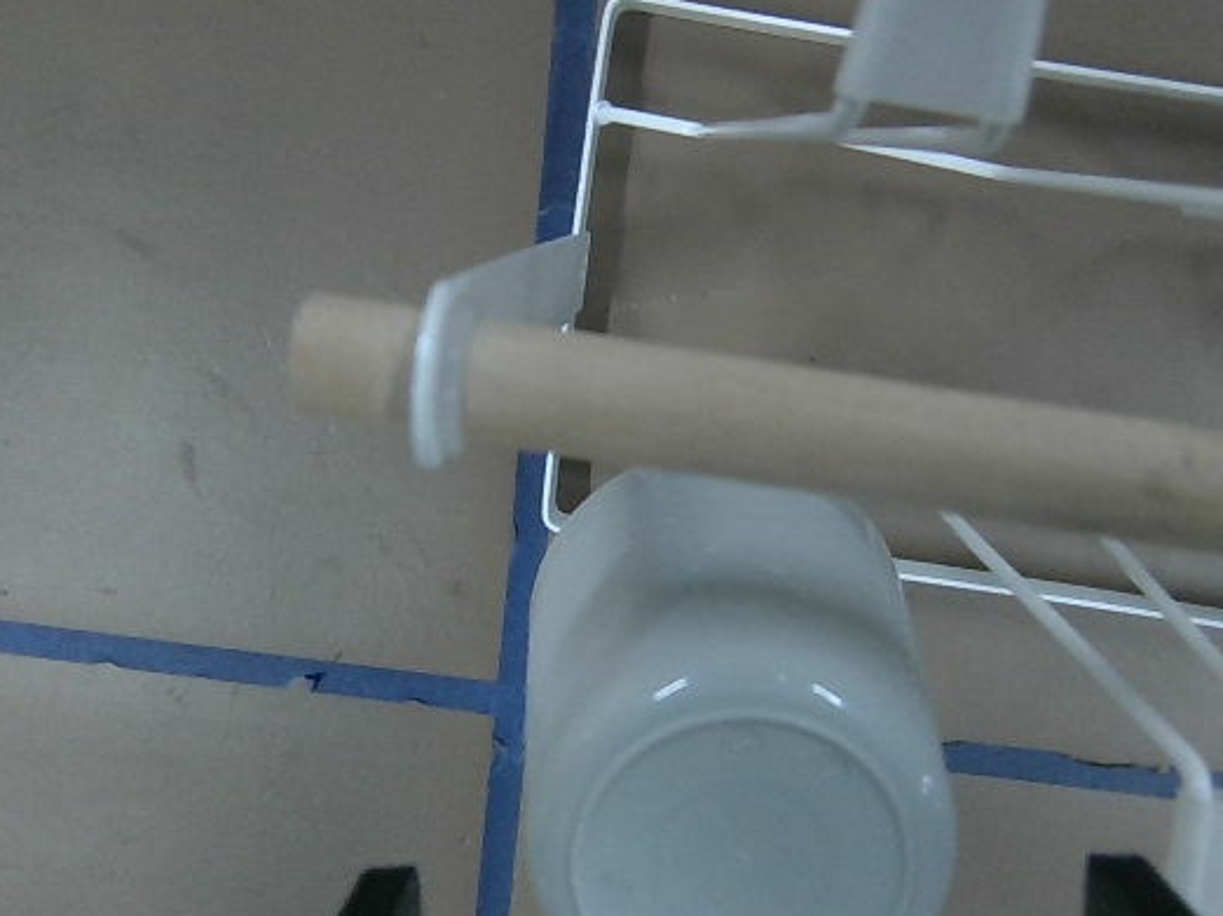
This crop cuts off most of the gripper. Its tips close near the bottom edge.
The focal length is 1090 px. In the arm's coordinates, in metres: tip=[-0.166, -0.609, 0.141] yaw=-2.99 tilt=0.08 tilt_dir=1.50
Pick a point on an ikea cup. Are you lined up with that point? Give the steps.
Ikea cup: pixel (729, 830)
Where the gripper would land: (746, 888)
Error right in the image: about -0.002 m
Error up in the image: about 0.019 m
Image right, in the arm's axes = (cos(yaw), sin(yaw)) = (cos(-2.99), sin(-2.99)) = (-0.989, -0.151)
Image up, in the arm's axes = (-sin(yaw), cos(yaw)) = (0.151, -0.989)
Move = error right * image right + error up * image up = -0.002 * (-0.989, -0.151) + 0.019 * (0.151, -0.989) = (0.005, -0.018) m
Goal = tip + move = (-0.166, -0.609) + (0.005, -0.018) = (-0.161, -0.627) m
Distance to move = sqrt(0.005^2 + (-0.018)^2) = 0.019 m
Lined up (within 0.02 m)? 0.019 < 0.02, so yes
